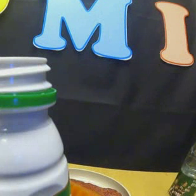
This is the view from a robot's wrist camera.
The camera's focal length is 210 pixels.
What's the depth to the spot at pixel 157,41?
27.9 in
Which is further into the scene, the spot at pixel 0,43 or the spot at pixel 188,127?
the spot at pixel 188,127
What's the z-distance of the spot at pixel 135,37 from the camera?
27.2 in
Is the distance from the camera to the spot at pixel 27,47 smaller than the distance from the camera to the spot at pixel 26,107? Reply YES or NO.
NO
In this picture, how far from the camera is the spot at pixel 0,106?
2.4 in
